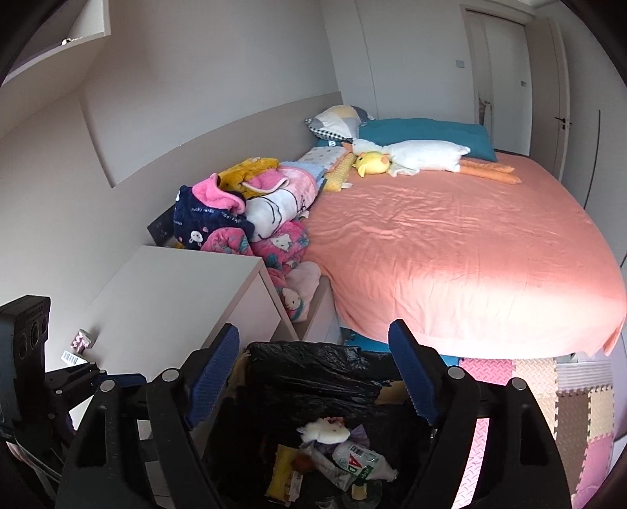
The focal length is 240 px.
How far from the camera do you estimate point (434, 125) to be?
142.1cm

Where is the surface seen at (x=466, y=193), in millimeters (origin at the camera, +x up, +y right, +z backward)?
(357, 779, -1013)

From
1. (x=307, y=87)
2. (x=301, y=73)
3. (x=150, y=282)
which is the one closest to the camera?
(x=150, y=282)

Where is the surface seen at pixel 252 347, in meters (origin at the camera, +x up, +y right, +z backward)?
(-0.151, -0.110, -0.407)

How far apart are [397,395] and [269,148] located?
1303mm

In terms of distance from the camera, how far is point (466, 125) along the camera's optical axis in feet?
4.552

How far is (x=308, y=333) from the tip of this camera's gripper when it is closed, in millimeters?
614

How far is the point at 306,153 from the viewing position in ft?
5.421

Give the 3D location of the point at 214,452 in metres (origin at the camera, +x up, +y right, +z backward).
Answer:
(-0.303, -0.158, -0.272)

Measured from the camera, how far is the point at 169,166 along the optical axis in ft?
2.273

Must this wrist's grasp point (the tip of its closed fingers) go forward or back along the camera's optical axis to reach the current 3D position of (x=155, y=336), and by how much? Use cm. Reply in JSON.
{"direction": "forward", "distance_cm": 21.7}

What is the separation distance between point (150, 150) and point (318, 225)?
725mm

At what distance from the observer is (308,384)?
0.441 metres

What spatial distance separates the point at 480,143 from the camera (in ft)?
4.080

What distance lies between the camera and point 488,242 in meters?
0.745

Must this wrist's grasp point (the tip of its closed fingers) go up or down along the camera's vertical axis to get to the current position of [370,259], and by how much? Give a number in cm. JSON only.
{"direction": "up", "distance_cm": 5.2}

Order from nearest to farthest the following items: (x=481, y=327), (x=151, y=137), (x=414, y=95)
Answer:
(x=151, y=137) → (x=481, y=327) → (x=414, y=95)

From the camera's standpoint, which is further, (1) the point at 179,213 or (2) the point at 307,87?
(2) the point at 307,87

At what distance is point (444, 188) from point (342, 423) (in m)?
1.159

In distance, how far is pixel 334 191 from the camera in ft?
4.027

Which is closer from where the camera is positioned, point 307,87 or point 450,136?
point 450,136

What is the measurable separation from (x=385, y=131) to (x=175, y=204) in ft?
4.878

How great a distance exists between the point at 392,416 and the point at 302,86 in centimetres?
201.2

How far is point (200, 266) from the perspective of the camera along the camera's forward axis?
476 millimetres

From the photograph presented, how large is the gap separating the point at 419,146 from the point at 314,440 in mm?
1500

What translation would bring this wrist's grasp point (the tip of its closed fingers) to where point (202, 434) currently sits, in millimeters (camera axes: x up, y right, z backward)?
(-259, -193, -175)
